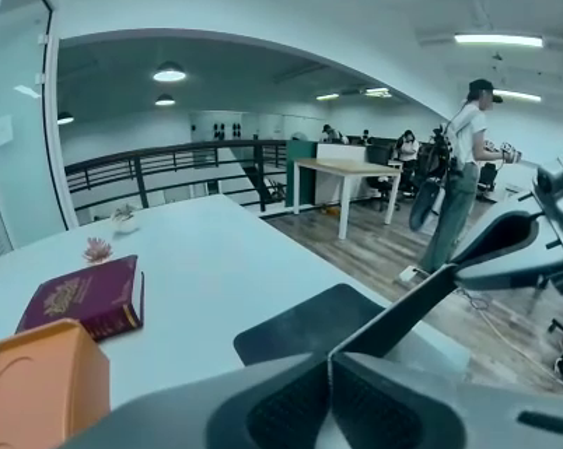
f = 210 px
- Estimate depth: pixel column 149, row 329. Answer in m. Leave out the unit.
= 0.275
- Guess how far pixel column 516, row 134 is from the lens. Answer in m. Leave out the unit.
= 3.158
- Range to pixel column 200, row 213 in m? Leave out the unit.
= 0.729
